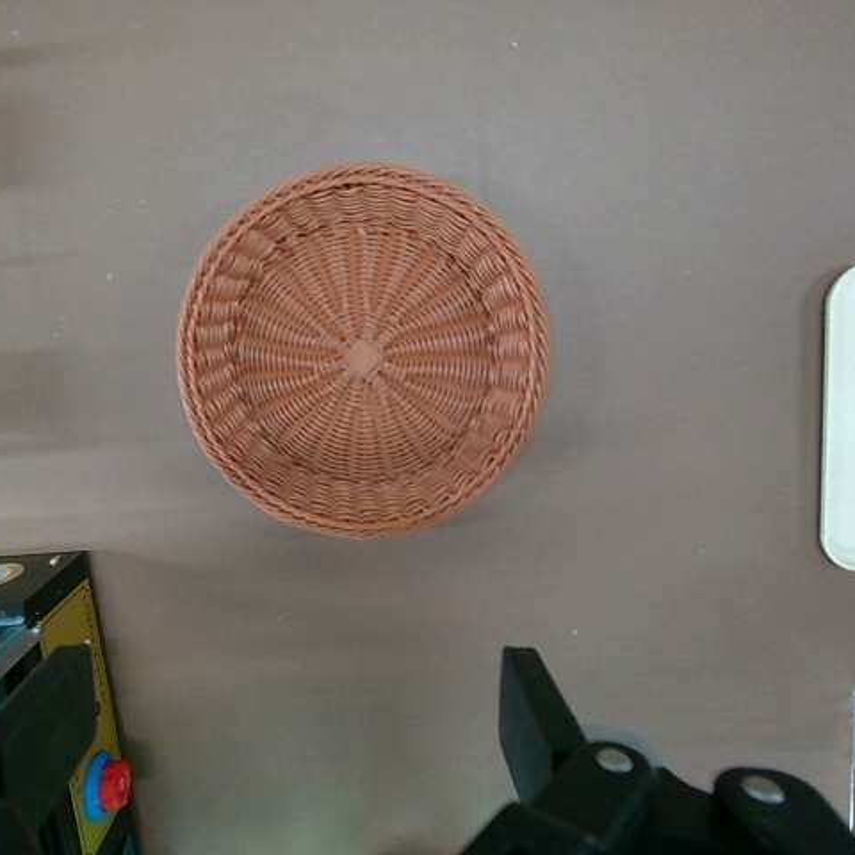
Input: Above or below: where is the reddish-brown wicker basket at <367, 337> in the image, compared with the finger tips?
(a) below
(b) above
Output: b
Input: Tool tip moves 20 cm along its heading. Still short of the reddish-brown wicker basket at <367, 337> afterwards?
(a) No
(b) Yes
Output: b
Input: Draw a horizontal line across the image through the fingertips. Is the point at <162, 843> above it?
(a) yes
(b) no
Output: b
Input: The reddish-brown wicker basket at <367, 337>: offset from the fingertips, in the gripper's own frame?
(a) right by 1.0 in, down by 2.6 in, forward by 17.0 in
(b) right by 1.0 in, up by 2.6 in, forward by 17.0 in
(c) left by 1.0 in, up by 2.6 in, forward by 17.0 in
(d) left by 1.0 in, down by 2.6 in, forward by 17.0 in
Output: b
